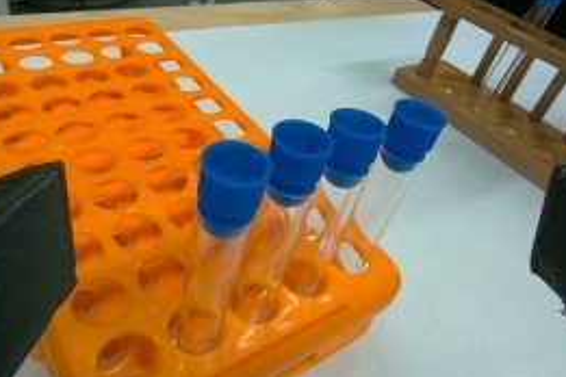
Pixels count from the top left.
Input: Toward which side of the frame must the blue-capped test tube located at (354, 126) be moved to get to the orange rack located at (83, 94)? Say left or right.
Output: Left.
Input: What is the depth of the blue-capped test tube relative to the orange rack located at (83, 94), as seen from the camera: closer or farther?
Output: Closer.
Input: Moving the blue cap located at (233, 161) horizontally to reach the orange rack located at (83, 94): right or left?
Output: Left.
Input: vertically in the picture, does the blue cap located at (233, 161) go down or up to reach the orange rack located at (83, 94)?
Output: Up.
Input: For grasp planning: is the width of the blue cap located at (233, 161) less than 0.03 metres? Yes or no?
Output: Yes.
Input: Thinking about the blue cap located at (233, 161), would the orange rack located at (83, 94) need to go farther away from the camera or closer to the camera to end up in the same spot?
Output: Closer.
